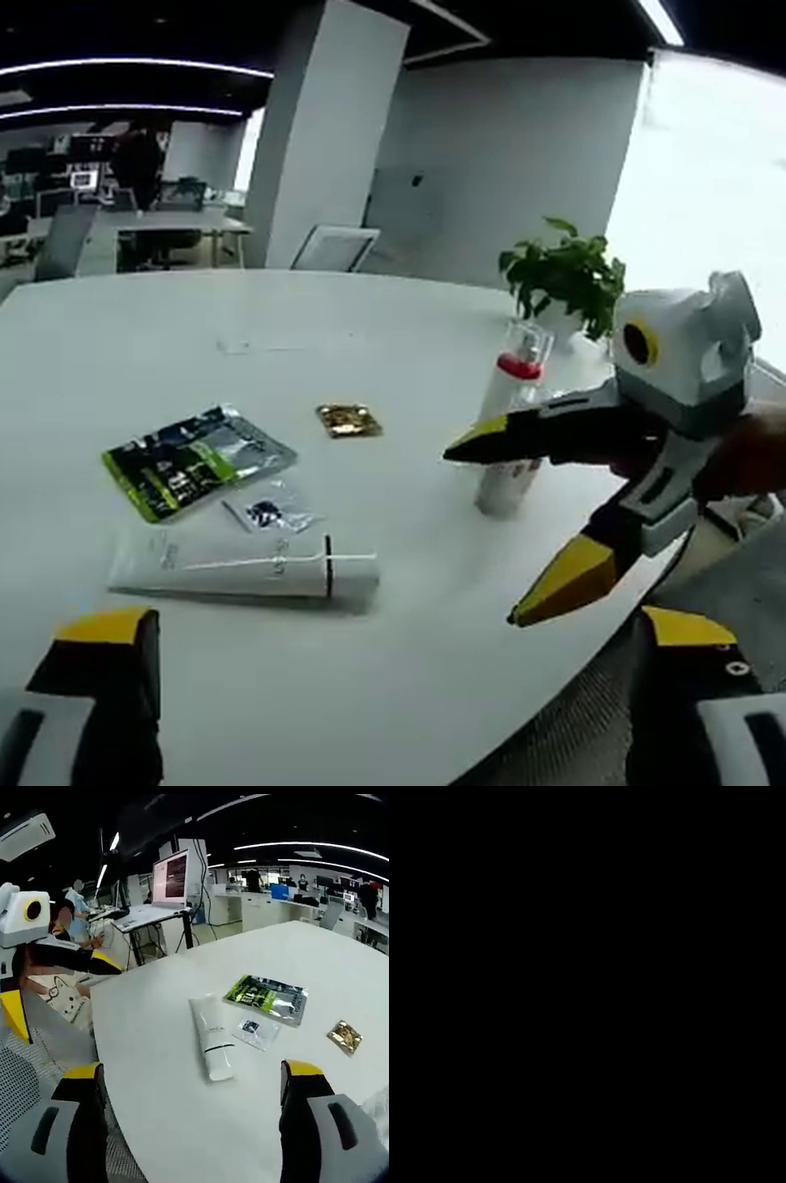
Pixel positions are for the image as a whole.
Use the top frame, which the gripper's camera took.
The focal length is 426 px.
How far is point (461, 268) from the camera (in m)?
3.16
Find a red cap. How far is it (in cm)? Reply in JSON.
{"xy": [520, 368], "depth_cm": 38.4}
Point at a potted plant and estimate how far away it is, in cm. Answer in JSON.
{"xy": [562, 278], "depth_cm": 97.9}
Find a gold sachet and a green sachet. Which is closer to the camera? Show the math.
Gold sachet: pixel (347, 421), depth ~ 48.3 cm
Green sachet: pixel (195, 460), depth ~ 35.7 cm
Compare the depths: 35.7 < 48.3
Closer to the camera: green sachet
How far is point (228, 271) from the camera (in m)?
1.05
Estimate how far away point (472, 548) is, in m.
0.35
